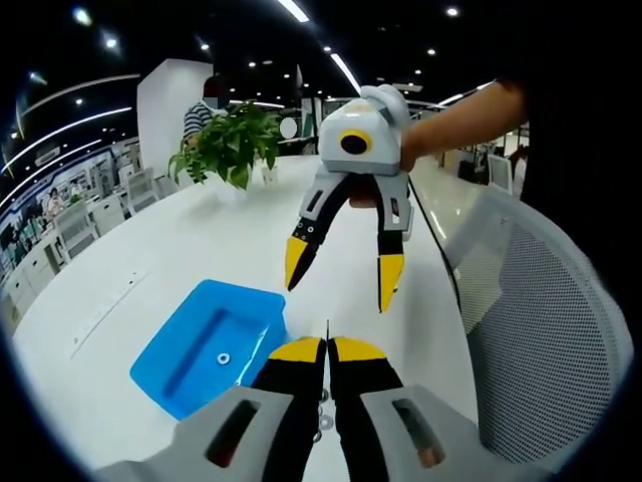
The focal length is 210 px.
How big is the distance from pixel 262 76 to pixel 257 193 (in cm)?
458.9

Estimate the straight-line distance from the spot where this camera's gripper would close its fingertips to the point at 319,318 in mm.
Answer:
146

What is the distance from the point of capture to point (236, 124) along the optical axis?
1.802 feet

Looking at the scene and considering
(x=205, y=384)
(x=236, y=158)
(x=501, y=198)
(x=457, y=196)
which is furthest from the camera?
(x=457, y=196)

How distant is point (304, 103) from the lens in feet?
6.24

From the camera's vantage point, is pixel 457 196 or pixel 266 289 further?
pixel 457 196

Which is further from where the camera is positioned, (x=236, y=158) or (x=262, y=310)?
(x=236, y=158)

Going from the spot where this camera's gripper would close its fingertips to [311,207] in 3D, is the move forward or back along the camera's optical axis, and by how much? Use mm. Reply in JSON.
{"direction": "forward", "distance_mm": 91}

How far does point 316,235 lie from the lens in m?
0.20

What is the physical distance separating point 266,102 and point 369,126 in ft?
19.24

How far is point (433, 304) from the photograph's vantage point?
0.853 ft

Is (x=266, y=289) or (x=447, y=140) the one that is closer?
(x=447, y=140)

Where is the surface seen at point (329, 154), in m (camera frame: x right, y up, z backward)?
(0.004, 0.081, -0.185)

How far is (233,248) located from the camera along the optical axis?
410mm

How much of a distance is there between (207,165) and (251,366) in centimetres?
56.4

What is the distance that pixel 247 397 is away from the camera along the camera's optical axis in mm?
51

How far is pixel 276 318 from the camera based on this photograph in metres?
0.20

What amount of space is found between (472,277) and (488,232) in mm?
81

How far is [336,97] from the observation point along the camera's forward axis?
5.12 metres

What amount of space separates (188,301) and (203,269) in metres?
0.15

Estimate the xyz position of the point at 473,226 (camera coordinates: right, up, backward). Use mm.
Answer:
(266, 27, -311)

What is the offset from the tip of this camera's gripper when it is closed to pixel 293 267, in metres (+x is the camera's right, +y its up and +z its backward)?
(-0.033, 0.035, -0.076)

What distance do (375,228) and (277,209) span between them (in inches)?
11.31

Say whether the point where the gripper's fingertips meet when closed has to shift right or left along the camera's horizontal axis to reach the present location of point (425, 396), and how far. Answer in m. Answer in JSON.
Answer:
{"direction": "right", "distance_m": 0.028}

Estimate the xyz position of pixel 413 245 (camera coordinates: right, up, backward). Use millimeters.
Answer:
(176, -8, -397)

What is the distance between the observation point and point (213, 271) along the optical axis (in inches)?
13.47

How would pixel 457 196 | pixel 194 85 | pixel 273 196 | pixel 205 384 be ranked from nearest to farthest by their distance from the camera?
pixel 205 384, pixel 273 196, pixel 194 85, pixel 457 196
